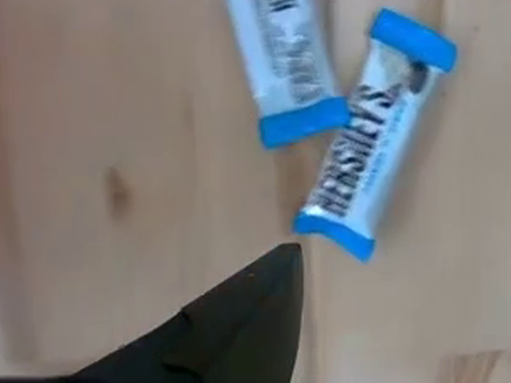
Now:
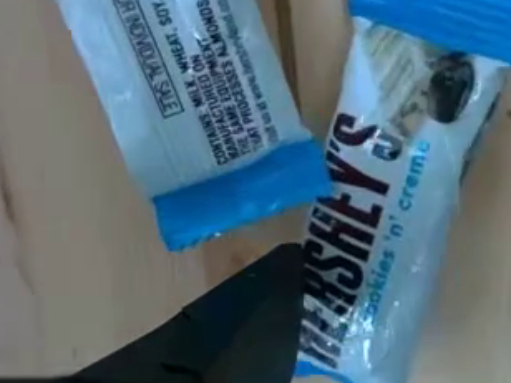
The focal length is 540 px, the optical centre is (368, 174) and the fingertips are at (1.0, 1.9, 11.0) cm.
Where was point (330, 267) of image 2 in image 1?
[347, 162]
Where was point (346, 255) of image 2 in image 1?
[357, 155]
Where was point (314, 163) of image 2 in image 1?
[343, 108]
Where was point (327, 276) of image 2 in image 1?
[345, 167]
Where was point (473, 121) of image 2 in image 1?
[427, 94]
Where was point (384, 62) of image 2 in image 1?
[387, 62]
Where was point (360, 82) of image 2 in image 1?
[374, 70]
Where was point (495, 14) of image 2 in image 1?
[438, 44]
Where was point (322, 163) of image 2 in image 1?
[348, 108]
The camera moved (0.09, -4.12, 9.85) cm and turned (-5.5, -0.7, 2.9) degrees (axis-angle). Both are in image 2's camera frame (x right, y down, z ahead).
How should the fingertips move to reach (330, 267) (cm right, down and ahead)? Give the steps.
Match in image 1: (347, 162)
Lens distortion: small
Corrected for the turn = (347, 162) rotated by (5.5, 0.7, -2.9) degrees = (352, 111)
Parallax in y = 111 - 267 = -156 px
Pixels from centre = 111 - 174 = -63 px
Depth = (focal length * move down - pixels from centre * move ahead) / parallax = (540 * (-4.12) - (-63) * 9.85) / (-156) = (-2224.8 - (-620.55)) / (-156) = -1604.25 / (-156) = 10.3 cm
Right of the camera = (x - centre x) * depth / focal length = (330 - 368) * 10.3 / 540 = -0.7 cm
Down from the camera = (y - centre y) * depth / focal length = (267 - 174) * 10.3 / 540 = 1.8 cm
Offset = (right, down, depth) - fingertips = (-0.7, 1.8, 10.3) - (1.0, 1.9, 11.0) = (-1.7, -0.1, -0.7) cm
Is that point where the fingertips would close? yes
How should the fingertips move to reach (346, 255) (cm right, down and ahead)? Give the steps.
Match in image 1: (357, 155)
Lens distortion: small
Corrected for the turn = (357, 155) rotated by (5.5, 0.7, -2.9) degrees = (361, 103)
Parallax in y = 103 - 255 = -152 px
Pixels from centre = 103 - 174 = -71 px
Depth = (focal length * move down - pixels from centre * move ahead) / parallax = (540 * (-4.12) - (-71) * 9.85) / (-152) = (-2224.8 - (-699.35)) / (-152) = -1525.45 / (-152) = 10.0 cm
Right of the camera = (x - centre x) * depth / focal length = (346 - 368) * 10.0 / 540 = -0.4 cm
Down from the camera = (y - centre y) * depth / focal length = (255 - 174) * 10.0 / 540 = 1.5 cm
Offset = (right, down, depth) - fingertips = (-0.4, 1.5, 10.0) - (1.0, 1.9, 11.0) = (-1.4, -0.4, -1.0) cm
Is that point where the fingertips would close? yes
